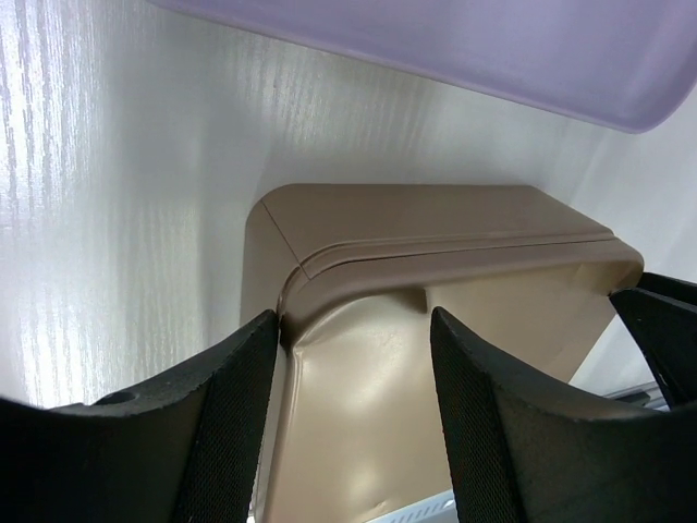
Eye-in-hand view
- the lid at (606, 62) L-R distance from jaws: right 13.3 centimeters
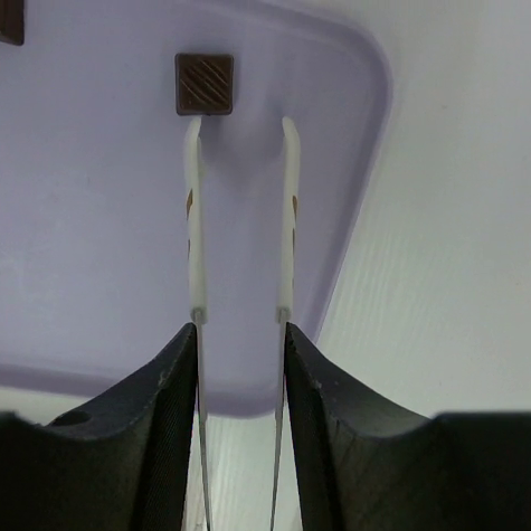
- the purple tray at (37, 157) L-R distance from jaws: left 9.9 centimeters
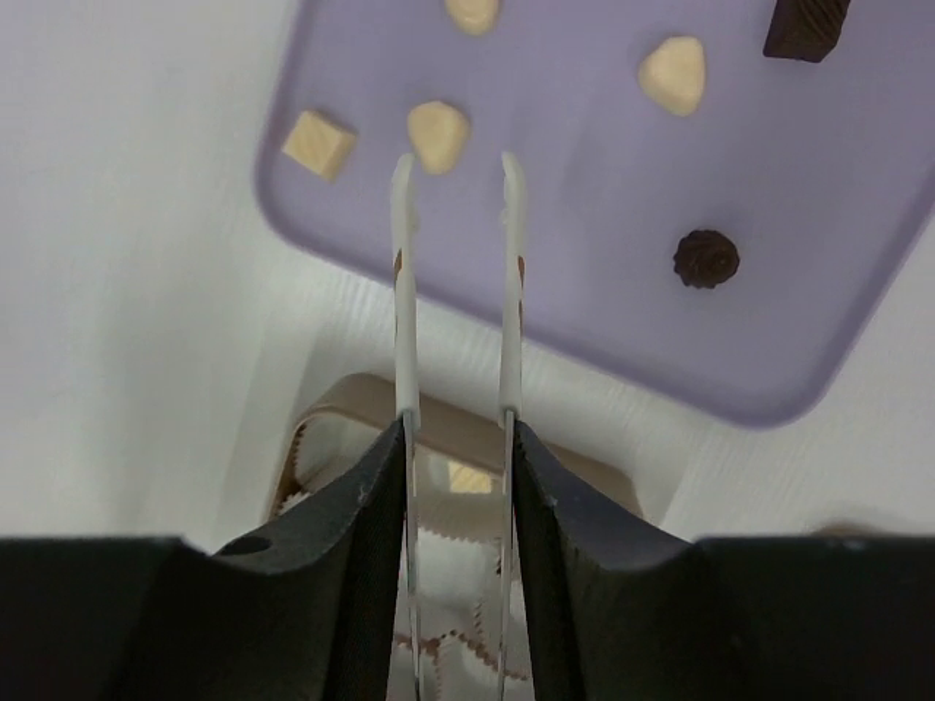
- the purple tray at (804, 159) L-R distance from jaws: right 16.4 centimeters
